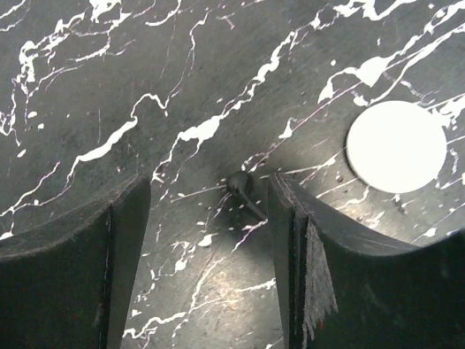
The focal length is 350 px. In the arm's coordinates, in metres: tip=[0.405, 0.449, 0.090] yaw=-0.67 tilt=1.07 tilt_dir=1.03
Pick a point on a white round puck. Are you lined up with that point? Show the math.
White round puck: at (396, 141)
Where the gripper would land if it went straight down: (234, 185)
Gap right in the picture: about 0.091 m
Gap up in the picture: about 0.021 m
Picture right, in the arm's axes = (cos(yaw), sin(yaw)) = (cos(-0.67), sin(-0.67)) = (0.784, -0.621)
Picture up, in the arm's axes = (-sin(yaw), cos(yaw)) = (0.621, 0.784)
Move = gap right * picture right + gap up * picture up = 0.091 * (0.784, -0.621) + 0.021 * (0.621, 0.784) = (0.084, -0.040) m
New position = tip + move = (0.405, 0.449) + (0.084, -0.040) = (0.489, 0.409) m
Distance to move = sqrt(0.084^2 + (-0.040)^2) = 0.093 m
Lined up (within 0.02 m)? 0.093 >= 0.02, so no
